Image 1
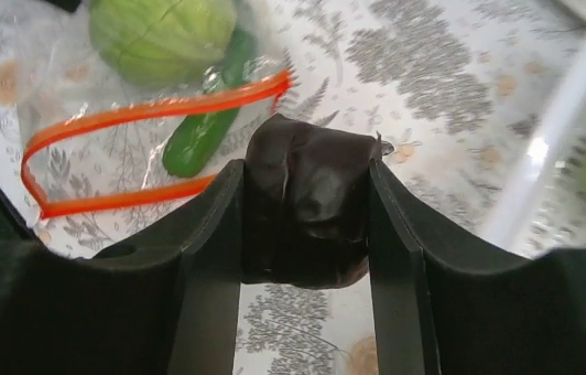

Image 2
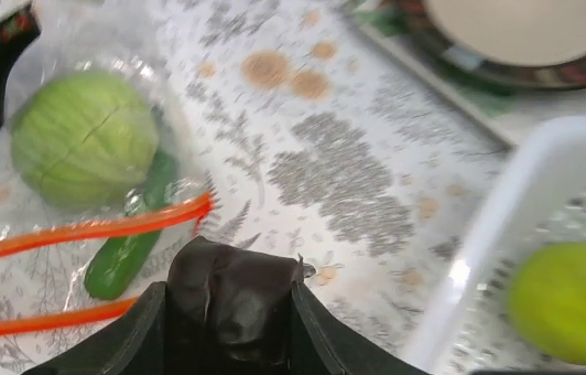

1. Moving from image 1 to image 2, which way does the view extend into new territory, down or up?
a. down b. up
b. up
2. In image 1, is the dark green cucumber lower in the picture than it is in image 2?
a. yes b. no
b. no
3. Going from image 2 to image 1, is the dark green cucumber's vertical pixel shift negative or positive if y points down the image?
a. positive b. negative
b. negative
